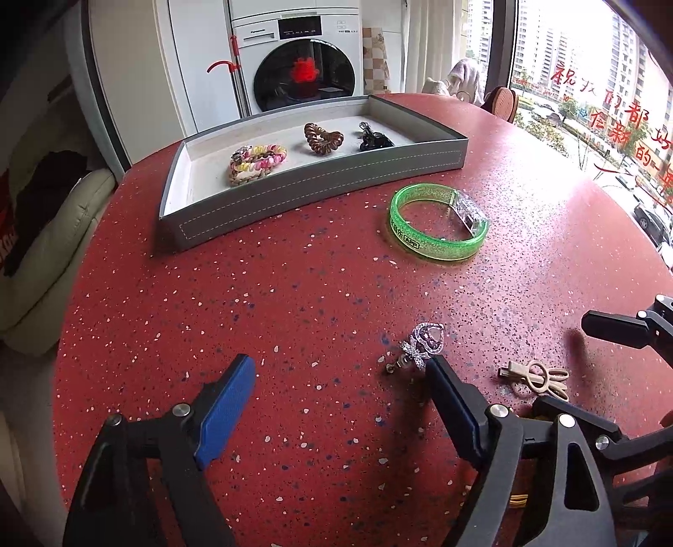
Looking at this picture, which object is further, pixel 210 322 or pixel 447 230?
pixel 447 230

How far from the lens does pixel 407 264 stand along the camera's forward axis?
0.528 ft

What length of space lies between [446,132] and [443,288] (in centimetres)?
19.9

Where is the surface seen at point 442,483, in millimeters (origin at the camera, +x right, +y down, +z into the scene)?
(47, 89, 86)

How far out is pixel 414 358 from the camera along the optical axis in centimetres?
12.3

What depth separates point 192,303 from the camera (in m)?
0.152

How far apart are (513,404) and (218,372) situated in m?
0.158

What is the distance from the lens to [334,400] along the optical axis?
0.115 meters

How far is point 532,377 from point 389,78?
1573 mm

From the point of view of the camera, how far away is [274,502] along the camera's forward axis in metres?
0.085

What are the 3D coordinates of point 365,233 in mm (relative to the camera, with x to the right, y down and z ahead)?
(18, -38, 179)

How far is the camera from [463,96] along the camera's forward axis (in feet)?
2.272

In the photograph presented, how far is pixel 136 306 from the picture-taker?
154 millimetres

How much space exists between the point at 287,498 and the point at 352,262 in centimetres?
13.9

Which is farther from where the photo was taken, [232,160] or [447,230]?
[232,160]

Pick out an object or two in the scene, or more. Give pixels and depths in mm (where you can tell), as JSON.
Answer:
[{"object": "braided bracelet", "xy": [257, 162]}, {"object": "black clip", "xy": [374, 139], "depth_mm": 243}, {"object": "washing machine", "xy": [303, 63]}, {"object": "silver heart pendant", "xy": [427, 339], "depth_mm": 128}, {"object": "brown coil tie", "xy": [322, 137]}, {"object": "sofa", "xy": [52, 256]}]

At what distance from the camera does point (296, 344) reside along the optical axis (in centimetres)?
13.3

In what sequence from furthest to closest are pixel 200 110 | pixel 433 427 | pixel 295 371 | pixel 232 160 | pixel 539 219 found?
pixel 200 110, pixel 232 160, pixel 539 219, pixel 295 371, pixel 433 427
